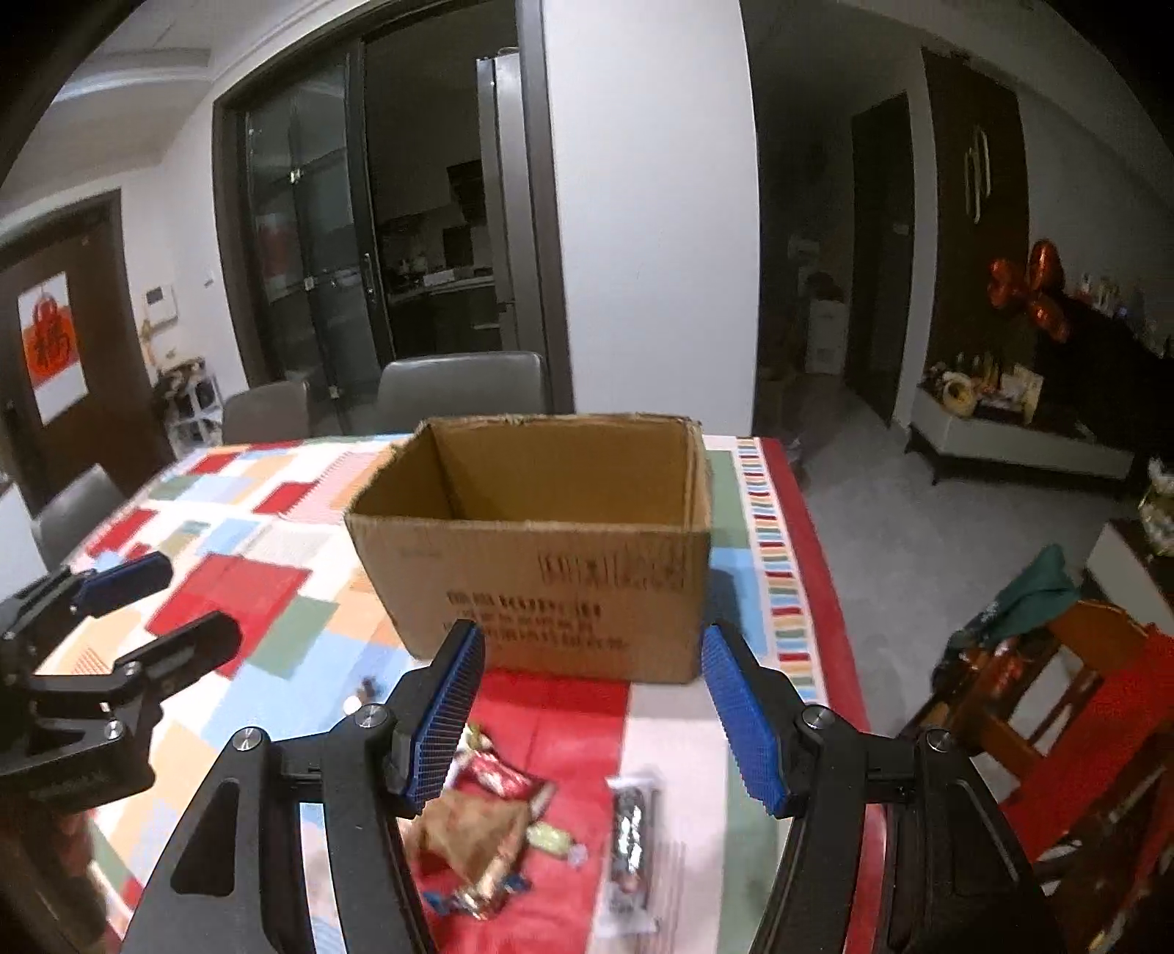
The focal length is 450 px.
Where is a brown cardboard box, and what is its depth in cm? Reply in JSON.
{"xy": [564, 534], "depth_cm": 23.8}
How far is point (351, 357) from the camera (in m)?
1.630
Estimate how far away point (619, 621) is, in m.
0.275
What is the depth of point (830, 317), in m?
2.856
